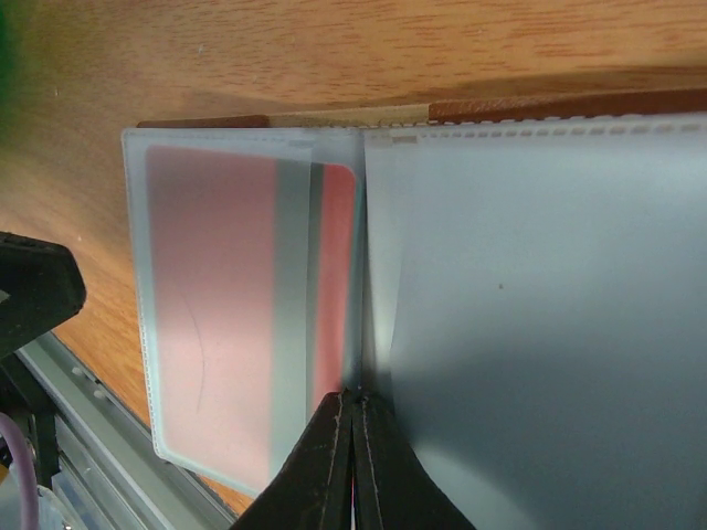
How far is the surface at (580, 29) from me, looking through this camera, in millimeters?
61 millimeters
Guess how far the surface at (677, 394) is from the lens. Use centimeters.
5.7 centimeters
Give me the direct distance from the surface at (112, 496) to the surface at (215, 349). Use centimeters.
16.9 centimeters
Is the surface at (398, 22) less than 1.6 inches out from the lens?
nope
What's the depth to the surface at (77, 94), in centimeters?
16.6 centimeters
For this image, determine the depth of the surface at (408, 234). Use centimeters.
7.4 centimeters
